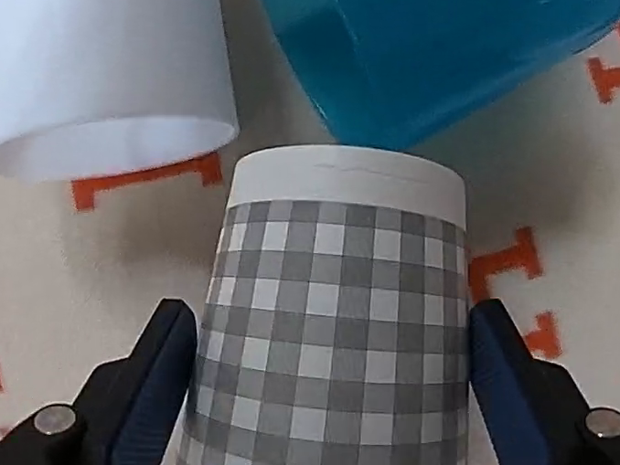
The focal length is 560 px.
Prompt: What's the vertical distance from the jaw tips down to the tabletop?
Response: 2.6 cm

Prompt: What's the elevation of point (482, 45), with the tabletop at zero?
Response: 4.8 cm

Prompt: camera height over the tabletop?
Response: 15.9 cm

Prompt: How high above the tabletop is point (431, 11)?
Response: 5.5 cm

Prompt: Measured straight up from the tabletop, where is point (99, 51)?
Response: 5.5 cm

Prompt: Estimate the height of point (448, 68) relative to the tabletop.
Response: 4.9 cm

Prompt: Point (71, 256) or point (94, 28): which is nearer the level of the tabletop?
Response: point (71, 256)

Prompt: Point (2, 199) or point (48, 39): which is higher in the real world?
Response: point (48, 39)

